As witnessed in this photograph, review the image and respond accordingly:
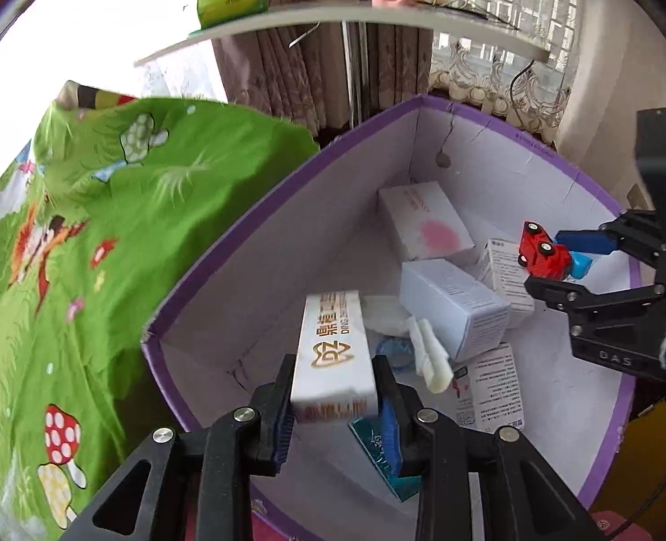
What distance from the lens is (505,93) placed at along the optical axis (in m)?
0.965

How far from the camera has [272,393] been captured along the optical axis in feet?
0.283

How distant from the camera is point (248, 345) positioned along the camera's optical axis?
7.52 inches

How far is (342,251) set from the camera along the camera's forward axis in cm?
23.2

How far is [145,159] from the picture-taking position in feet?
0.712

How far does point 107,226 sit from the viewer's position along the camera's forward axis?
18.4 cm

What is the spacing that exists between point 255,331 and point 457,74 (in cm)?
152.0

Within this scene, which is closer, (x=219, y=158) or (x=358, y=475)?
(x=358, y=475)

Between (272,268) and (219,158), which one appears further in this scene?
(219,158)

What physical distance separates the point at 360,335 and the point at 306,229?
0.095 m

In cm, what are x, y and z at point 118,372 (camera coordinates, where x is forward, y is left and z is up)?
(11.2, 11.9, -5.4)

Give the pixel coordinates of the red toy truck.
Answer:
[543,255]

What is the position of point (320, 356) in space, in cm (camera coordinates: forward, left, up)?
(10.5, 0.5, -3.4)

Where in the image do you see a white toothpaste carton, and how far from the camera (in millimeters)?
(334,352), 106 millimeters

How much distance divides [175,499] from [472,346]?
0.517ft

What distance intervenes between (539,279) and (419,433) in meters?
0.148

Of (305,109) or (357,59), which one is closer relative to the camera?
(357,59)

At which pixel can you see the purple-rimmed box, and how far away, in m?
(230, 244), 0.140 m

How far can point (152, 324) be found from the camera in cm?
11.9

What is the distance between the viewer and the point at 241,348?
18.4 centimetres
